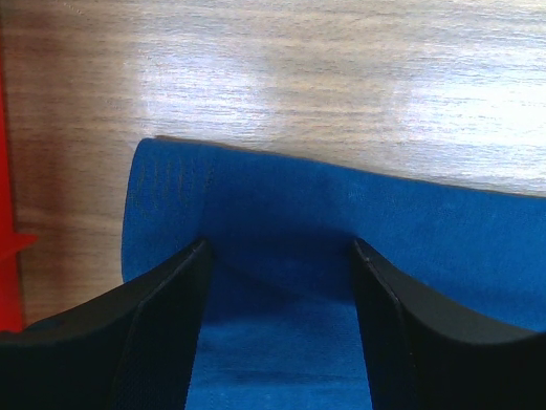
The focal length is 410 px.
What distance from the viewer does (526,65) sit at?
0.13 meters

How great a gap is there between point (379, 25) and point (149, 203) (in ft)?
0.33

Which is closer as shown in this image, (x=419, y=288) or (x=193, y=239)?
(x=419, y=288)

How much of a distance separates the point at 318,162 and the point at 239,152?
0.03m

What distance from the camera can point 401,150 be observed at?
142 millimetres

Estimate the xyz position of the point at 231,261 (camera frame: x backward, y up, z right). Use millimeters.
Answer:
(-155, -21, -15)

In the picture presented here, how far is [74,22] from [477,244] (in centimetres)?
15.9

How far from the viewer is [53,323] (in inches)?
3.11

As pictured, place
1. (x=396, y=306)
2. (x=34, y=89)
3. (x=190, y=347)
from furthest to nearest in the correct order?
(x=34, y=89) → (x=190, y=347) → (x=396, y=306)

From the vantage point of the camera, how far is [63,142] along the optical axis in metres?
0.15

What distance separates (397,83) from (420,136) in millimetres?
20

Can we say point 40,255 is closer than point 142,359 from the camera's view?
No

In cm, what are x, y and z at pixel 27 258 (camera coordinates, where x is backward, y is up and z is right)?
(-16.3, -2.1, -9.5)

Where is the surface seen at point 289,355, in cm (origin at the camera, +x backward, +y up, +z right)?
(-16.4, -6.0, 0.7)

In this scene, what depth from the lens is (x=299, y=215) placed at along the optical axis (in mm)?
145

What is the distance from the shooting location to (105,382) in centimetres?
7.2

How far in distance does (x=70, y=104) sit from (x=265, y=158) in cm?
7.1

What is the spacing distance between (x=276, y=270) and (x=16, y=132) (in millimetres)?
105

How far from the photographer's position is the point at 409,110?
0.453 feet

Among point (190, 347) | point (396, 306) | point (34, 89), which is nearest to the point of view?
point (396, 306)

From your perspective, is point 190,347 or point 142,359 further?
point 190,347

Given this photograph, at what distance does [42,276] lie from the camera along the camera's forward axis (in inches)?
6.49

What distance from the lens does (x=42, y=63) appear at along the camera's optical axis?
0.14 metres
